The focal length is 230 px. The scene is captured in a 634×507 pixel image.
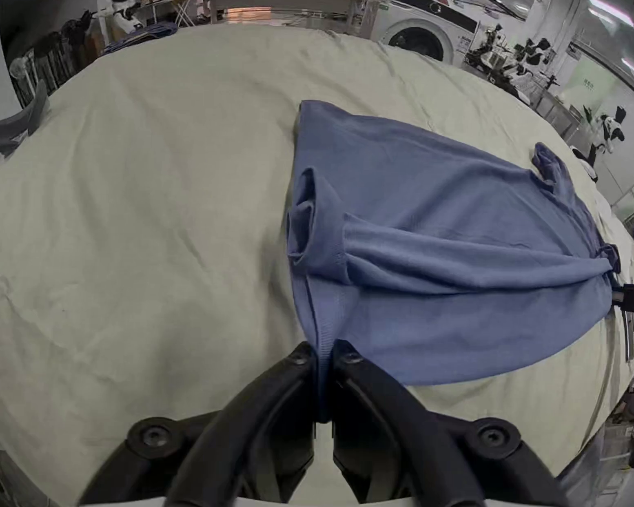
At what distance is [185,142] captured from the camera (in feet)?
0.624

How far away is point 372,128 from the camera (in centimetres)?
23.7

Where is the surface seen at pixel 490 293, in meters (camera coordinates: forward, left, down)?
(0.177, -0.162, 0.040)

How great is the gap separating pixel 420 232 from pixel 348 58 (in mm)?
433

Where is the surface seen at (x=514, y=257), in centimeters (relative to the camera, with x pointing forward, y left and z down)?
(18.2, -20.2, 0.7)

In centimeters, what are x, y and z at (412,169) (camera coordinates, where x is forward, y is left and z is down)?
(21.7, -9.9, -8.6)

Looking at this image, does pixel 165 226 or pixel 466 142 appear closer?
pixel 165 226

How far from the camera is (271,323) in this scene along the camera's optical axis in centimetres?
14.1

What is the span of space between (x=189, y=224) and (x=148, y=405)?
0.131 metres

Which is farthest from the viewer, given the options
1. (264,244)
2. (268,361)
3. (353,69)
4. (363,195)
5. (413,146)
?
(353,69)

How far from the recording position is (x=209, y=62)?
28.7cm

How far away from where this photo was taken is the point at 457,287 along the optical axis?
172 mm

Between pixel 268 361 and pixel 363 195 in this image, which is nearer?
pixel 268 361

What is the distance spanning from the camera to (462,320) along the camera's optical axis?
0.164 metres

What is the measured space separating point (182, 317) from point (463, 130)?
438 millimetres

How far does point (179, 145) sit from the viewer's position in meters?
0.187

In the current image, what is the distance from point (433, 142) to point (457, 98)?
28.6cm

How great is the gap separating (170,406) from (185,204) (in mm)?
146

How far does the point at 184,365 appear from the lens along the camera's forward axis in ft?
0.386

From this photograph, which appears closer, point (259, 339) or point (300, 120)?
point (259, 339)

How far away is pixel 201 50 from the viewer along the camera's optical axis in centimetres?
32.0

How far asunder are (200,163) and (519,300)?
13.29 inches

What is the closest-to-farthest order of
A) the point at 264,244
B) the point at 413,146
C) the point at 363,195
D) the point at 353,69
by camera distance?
the point at 264,244 → the point at 363,195 → the point at 413,146 → the point at 353,69
